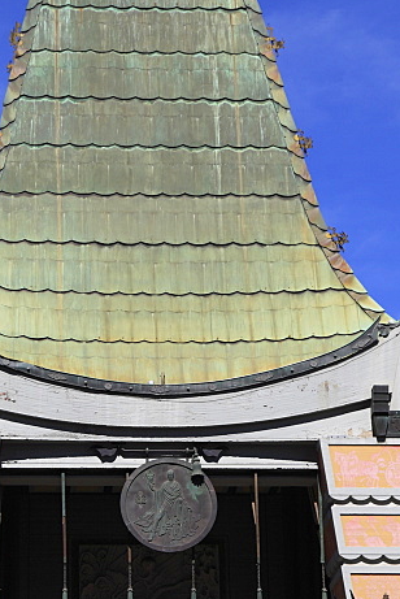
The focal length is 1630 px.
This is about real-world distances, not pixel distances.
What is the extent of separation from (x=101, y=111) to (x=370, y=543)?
10723mm

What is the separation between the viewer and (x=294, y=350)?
1212 inches

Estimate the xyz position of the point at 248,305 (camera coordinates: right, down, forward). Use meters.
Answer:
(0.93, 0.13, 31.39)

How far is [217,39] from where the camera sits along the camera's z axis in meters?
34.7

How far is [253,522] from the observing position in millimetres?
31723

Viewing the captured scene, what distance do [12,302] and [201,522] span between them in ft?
19.2

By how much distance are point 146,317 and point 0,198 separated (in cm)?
393

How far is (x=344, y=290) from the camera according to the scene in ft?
104

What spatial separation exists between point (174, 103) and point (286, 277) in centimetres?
468

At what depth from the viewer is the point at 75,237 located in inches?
1258

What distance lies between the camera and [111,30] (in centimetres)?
3457

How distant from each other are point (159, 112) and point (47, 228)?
3.63 m

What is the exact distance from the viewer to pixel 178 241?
3213 cm

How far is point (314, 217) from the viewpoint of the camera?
3280 cm

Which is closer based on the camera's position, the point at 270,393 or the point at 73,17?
the point at 270,393

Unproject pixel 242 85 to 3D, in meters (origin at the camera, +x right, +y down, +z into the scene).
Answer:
(0.87, -4.45, 34.21)

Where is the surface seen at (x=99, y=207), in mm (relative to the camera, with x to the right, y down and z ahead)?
(-1995, -1825, 32371)

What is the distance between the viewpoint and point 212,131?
3355cm

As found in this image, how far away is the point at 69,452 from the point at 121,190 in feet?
20.1
